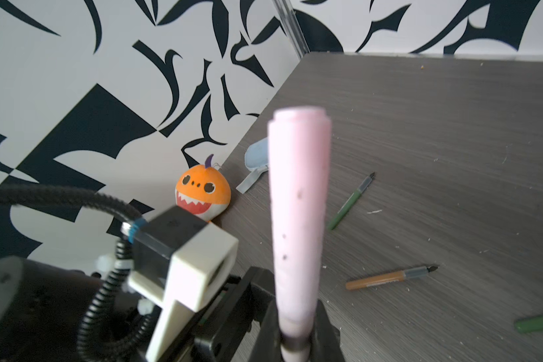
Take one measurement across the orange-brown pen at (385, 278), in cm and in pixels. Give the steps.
Real span ≈ 12.4 cm
Opposite edges: (345, 286), (437, 268)
Apparent span = √((437 - 345)² + (286 - 268)²) = 94 px
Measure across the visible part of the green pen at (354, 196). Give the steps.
Real span ≈ 12.4 cm
Opposite edges: (328, 229), (374, 172)
Apparent span = √((374 - 328)² + (229 - 172)²) = 73 px
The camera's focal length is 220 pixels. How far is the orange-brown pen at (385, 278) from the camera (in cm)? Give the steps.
Depth = focal length × real span / apparent span = 220 × 12.4 / 94 = 29.0 cm
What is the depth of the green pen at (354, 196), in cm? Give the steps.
Depth = focal length × real span / apparent span = 220 × 12.4 / 73 = 37.4 cm
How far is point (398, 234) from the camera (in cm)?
33.2
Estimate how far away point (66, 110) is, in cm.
43.0
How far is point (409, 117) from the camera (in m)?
0.42
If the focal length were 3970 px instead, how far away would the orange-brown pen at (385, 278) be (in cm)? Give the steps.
Depth = focal length × real span / apparent span = 3970 × 12.4 / 94 = 523.7 cm
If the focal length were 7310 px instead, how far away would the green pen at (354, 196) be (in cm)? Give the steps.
Depth = focal length × real span / apparent span = 7310 × 12.4 / 73 = 1241.7 cm
